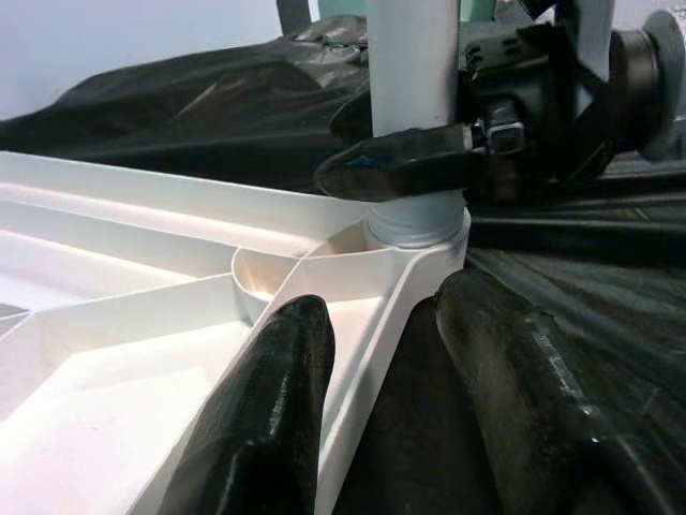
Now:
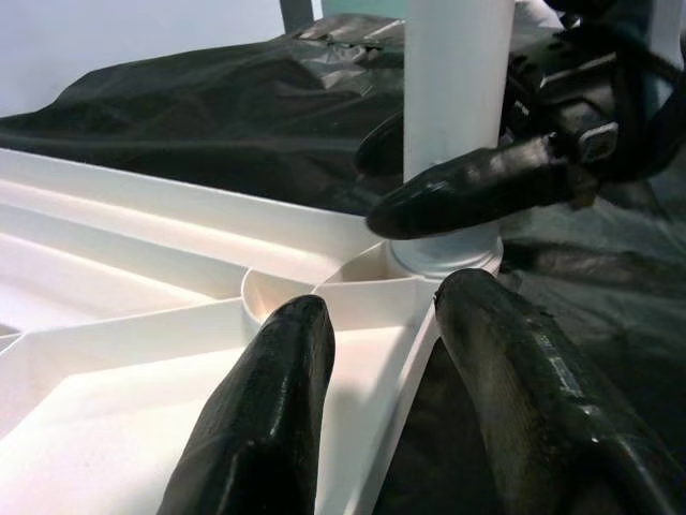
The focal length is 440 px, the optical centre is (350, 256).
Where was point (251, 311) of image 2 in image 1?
[241, 284]
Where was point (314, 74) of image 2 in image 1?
[309, 75]
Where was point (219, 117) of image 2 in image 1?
[214, 115]
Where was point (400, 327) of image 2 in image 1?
[379, 294]
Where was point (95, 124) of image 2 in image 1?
[97, 126]
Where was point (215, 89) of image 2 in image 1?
[211, 90]
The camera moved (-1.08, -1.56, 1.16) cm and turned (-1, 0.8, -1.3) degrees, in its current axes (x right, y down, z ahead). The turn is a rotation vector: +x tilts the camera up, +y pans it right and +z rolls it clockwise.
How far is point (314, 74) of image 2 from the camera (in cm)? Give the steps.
Same point in image 1: (309, 75)
Lens distortion: small
Corrected for the turn = (309, 75) rotated by (1, -0.8, 1.3) degrees = (307, 65)
Shift in y = 65 - 74 = -9 px, too small to triangulate
Depth ≈ 44.4 cm
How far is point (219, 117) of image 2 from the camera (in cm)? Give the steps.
Same point in image 1: (214, 115)
Lens distortion: small
Corrected for the turn = (214, 115) rotated by (1, -0.8, 1.3) degrees = (210, 103)
Shift in y = 103 - 117 = -14 px
Pixels from centre = 103 - 256 = -153 px
Depth = (focal length × move down - pixels from centre × move ahead) / shift = (440 × (-1.56) - (-153) × 1.16) / (-14) = (-686.4 - (-177.48)) / (-14) = -508.92 / (-14) = 36.4 cm
